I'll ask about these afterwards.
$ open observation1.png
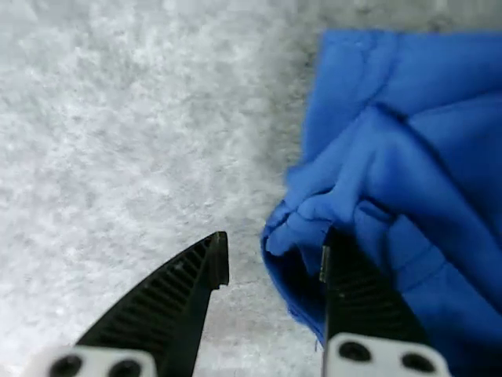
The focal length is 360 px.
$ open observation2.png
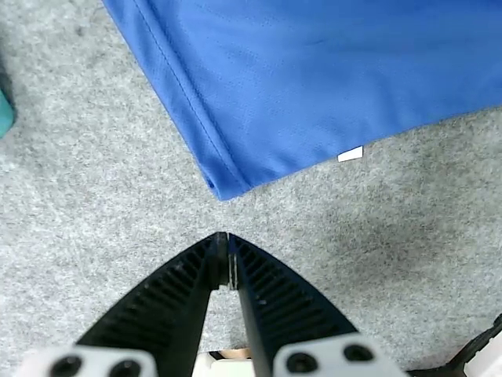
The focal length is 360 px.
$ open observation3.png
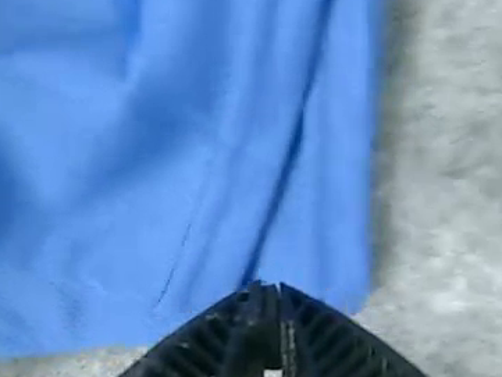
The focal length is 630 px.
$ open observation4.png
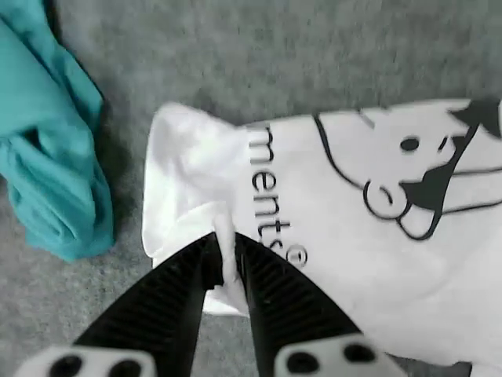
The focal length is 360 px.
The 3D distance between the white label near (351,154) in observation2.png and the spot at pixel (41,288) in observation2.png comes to 22.6 cm.
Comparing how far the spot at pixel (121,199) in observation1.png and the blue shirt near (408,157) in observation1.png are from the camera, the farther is the spot at pixel (121,199) in observation1.png.
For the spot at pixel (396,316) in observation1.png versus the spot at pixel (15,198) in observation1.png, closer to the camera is the spot at pixel (396,316) in observation1.png.
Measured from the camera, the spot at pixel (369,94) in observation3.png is 15.8 cm away.
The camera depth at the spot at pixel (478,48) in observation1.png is 8.6 cm.
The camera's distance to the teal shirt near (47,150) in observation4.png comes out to 16.7 cm.
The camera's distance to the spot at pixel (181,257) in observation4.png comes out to 11.5 cm.
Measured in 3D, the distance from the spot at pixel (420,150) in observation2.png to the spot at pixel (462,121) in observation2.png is 2.6 cm.
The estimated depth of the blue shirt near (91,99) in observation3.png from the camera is 17.0 cm.
